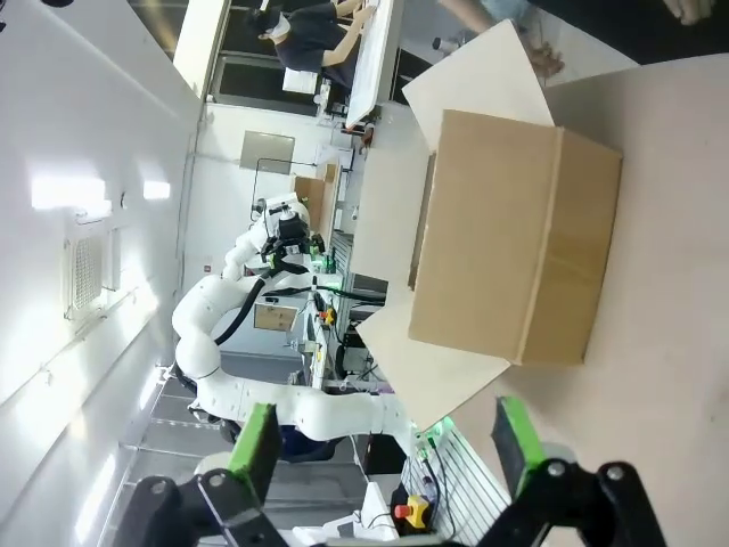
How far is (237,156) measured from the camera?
191.96 inches

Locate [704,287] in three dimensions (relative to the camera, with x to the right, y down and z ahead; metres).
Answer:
(0.307, 0.004, 0.283)

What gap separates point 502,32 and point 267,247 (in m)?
0.778

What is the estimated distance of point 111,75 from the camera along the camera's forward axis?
2238 mm

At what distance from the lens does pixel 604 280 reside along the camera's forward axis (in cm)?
41.7

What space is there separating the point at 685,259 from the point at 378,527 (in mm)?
1067

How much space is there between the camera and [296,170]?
198.16 inches

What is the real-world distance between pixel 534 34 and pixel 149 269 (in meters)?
3.858

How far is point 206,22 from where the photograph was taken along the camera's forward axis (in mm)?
4279

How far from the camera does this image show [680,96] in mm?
300

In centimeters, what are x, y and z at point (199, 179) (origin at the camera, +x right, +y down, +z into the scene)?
(-211.2, -132.6, 484.7)

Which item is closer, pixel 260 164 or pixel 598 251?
pixel 598 251

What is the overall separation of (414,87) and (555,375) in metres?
0.478

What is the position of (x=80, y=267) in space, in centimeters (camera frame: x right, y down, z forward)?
(-191.5, -10.9, 230.0)

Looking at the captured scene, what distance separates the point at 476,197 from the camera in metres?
0.433

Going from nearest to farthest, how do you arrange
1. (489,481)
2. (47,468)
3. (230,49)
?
1. (489,481)
2. (47,468)
3. (230,49)

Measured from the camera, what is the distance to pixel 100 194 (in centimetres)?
248.8

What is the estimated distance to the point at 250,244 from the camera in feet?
3.399

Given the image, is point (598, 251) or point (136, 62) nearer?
point (598, 251)

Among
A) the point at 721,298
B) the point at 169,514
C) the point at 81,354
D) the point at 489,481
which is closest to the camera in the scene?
the point at 169,514

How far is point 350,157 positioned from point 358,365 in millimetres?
2696

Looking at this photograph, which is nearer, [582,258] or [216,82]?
[582,258]

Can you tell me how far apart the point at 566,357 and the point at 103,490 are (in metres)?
3.502
